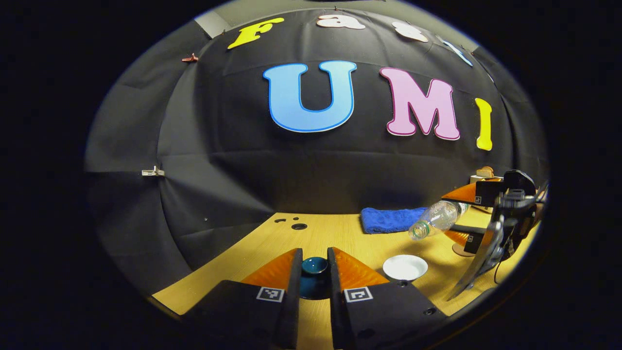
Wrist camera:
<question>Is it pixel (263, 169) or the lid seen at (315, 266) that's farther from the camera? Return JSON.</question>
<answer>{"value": "pixel (263, 169)"}</answer>
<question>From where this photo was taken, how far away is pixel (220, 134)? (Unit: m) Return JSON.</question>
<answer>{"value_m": 0.535}</answer>
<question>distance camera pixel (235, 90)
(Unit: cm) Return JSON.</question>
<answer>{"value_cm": 46.8}</answer>
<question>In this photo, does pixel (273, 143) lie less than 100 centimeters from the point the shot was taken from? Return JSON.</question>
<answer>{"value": true}</answer>
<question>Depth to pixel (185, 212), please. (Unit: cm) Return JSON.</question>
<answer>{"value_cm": 50.0}</answer>
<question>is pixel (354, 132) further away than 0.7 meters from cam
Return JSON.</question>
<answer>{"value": false}</answer>
